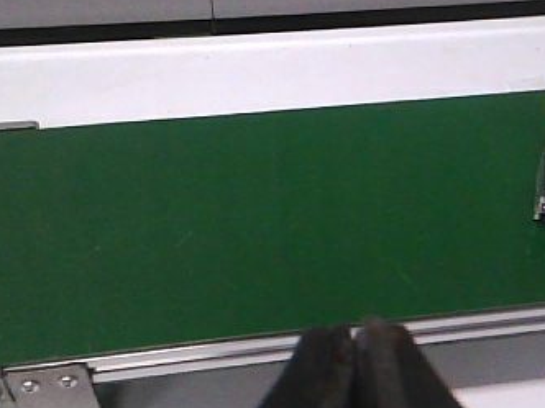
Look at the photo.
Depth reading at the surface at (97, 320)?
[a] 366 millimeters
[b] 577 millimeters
[a]
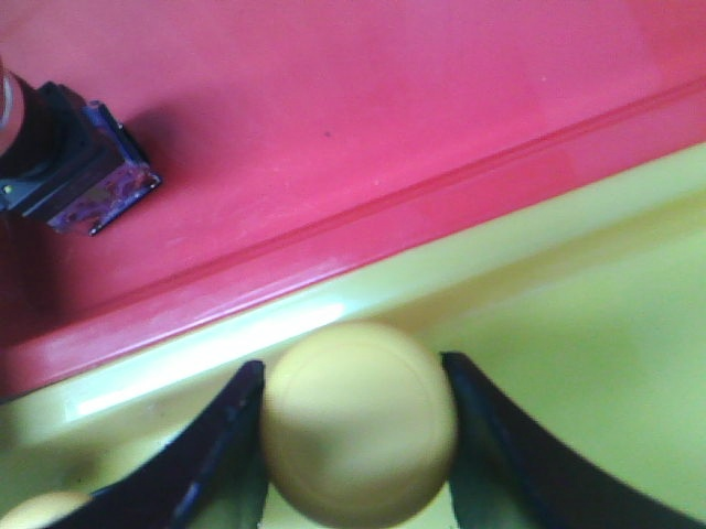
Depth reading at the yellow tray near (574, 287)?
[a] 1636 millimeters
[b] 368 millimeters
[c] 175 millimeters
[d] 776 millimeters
[c]
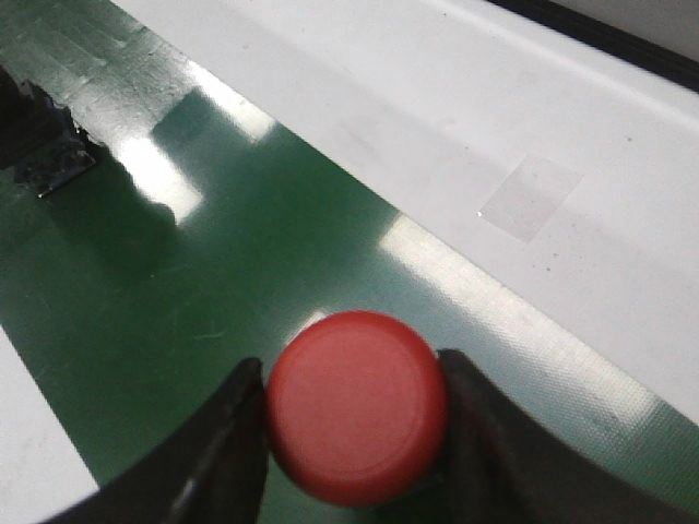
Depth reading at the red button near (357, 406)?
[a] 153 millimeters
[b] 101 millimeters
[b]
